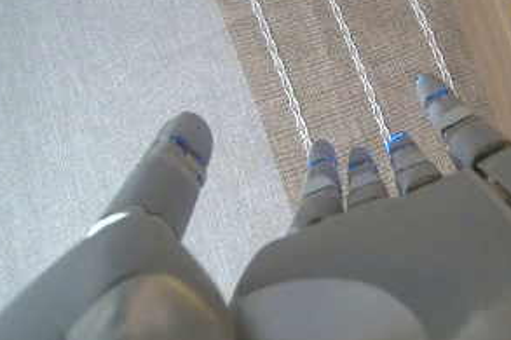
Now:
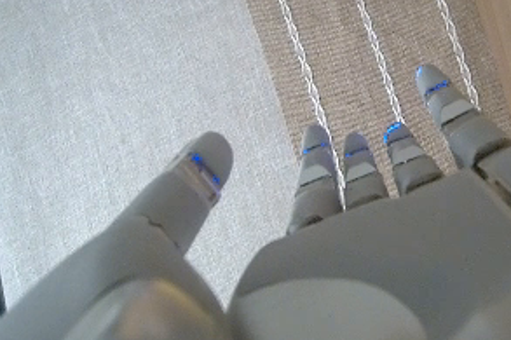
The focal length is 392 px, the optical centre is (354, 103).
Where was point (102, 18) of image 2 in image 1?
[81, 59]
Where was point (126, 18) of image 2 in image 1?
[107, 58]
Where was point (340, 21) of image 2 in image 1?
[327, 53]
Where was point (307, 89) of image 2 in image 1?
[295, 123]
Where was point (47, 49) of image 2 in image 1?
[24, 93]
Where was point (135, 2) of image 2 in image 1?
[116, 41]
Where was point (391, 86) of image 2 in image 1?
[381, 115]
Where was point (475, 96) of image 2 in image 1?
hidden
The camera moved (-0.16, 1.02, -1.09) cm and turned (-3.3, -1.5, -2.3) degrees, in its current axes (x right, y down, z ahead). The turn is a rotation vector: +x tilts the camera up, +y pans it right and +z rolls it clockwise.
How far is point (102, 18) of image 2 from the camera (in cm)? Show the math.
In image 1: (81, 59)
Lens distortion: small, but non-square pixels can throw off triangulation
Estimated depth ≈ 62.8 cm
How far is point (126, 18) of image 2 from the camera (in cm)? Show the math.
In image 1: (107, 58)
Lens distortion: small, but non-square pixels can throw off triangulation
Estimated depth ≈ 62.2 cm
